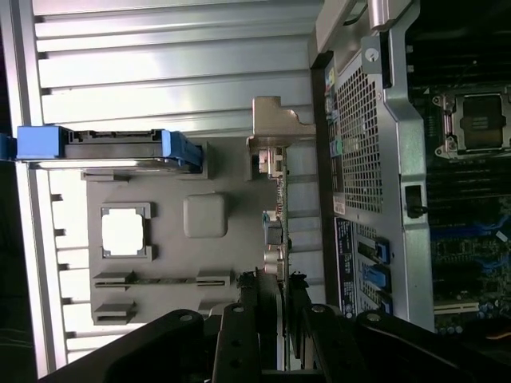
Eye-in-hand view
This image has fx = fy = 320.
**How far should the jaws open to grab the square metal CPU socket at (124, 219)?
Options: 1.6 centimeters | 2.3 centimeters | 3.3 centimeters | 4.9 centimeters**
4.9 centimeters

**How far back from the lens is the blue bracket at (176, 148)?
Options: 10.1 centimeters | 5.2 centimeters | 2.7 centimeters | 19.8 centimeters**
19.8 centimeters

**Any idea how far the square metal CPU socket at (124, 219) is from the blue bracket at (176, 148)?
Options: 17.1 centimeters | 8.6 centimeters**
17.1 centimeters

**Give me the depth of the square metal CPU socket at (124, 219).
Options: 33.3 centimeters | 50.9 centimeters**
33.3 centimeters

